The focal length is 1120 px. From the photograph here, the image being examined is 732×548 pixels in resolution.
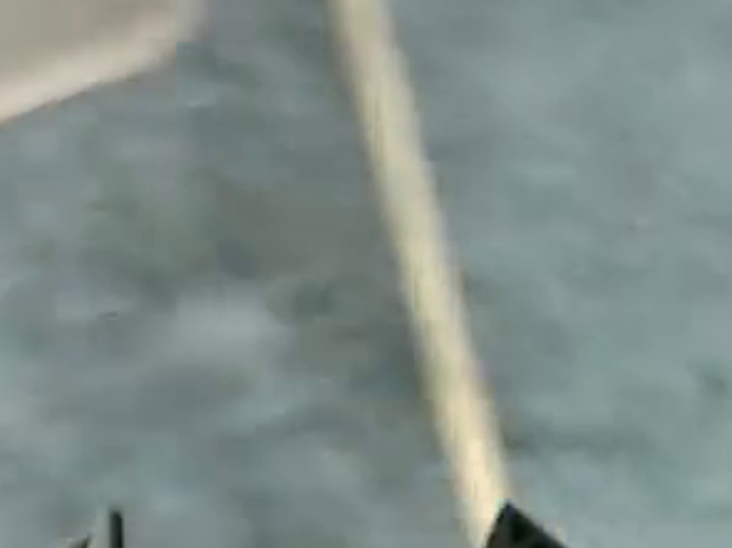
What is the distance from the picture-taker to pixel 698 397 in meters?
0.210

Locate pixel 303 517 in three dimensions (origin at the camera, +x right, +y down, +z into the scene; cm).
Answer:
(-1.1, 4.2, 19.1)

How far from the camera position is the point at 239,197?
0.208m

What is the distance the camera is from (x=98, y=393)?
0.632 feet

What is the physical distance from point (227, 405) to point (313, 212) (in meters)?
0.040

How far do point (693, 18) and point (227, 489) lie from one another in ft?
0.427

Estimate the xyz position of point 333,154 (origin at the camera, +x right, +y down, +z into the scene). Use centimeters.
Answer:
(-0.6, -2.2, 21.4)

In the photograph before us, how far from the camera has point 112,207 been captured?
204 mm

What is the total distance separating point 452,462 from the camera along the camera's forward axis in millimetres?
198

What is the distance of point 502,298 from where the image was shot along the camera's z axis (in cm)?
21.1

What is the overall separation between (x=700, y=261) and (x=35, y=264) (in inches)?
4.85

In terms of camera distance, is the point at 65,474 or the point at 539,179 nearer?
the point at 65,474

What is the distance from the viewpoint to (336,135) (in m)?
0.215

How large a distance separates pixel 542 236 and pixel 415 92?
36 millimetres

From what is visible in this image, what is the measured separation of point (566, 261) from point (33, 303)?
9.8cm

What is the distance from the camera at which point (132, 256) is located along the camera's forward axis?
20.2 cm

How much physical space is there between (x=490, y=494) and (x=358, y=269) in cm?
4.7

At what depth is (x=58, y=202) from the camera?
0.203 meters

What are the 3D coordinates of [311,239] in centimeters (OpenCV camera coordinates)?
(-1.0, -0.6, 20.8)
